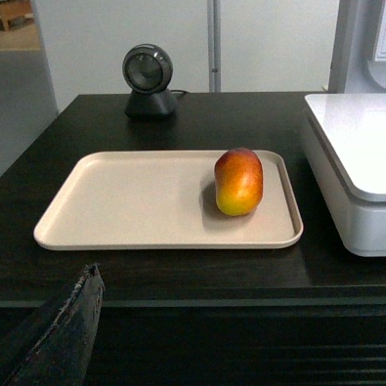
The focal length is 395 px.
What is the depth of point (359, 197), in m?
0.37
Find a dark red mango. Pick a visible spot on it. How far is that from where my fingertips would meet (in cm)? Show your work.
Where the fingertips would meet: pixel (257, 271), depth ≈ 10.0 cm
Dark red mango: pixel (238, 181), depth ≈ 45.1 cm
Forward = object depth - fingertip depth = 45.1 - 10.0 = 35.1 cm
Right of the fingertips ≈ 0.8 cm
Down from the fingertips ≈ -2.3 cm
Distance = √(forward² + right² + down²) = √(35.1² + 0.8² + (-2.3)²) = 35.2 cm
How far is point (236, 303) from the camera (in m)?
0.38
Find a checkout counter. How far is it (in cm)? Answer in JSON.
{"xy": [194, 277], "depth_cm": 39.3}
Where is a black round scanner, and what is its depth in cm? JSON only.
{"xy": [147, 80], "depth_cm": 72.7}
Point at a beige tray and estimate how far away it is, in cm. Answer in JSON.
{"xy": [126, 204], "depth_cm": 50.0}
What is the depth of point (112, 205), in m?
0.50
